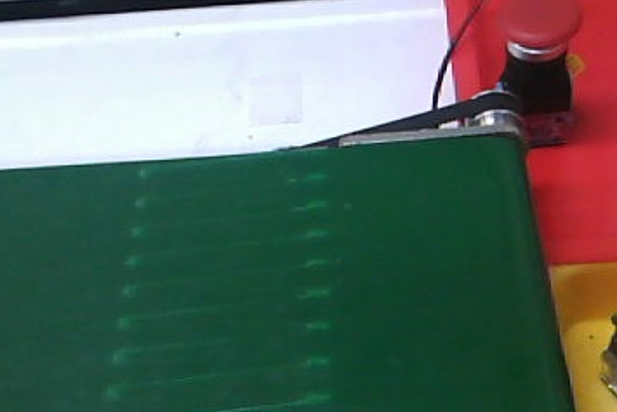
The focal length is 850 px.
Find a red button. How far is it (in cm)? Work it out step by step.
Location: (543, 16)
Edges: (499, 19), (581, 19)
Apparent size = 581 - 499 = 82 px
Actual size ~ 3.6 cm
Depth = focal length * actual size / apparent size = 850 * 3.6 / 82 = 37.3 cm
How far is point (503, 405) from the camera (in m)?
0.289
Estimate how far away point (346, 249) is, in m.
0.334
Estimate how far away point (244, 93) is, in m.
0.497
